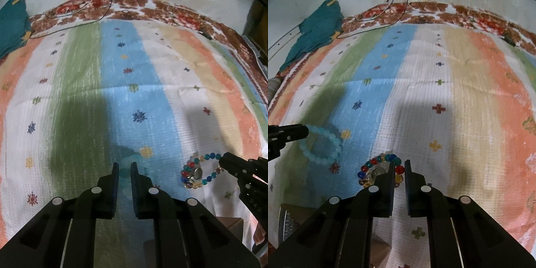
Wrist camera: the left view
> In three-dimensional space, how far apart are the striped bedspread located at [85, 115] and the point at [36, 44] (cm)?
~39.1 centimetres
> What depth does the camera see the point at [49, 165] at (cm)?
~14.9 centimetres
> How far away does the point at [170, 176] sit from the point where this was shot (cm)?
~17.6 centimetres
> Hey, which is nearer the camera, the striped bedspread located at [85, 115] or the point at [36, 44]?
The striped bedspread located at [85, 115]
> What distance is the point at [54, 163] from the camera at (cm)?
~15.2 centimetres
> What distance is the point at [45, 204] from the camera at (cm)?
~12.6 centimetres
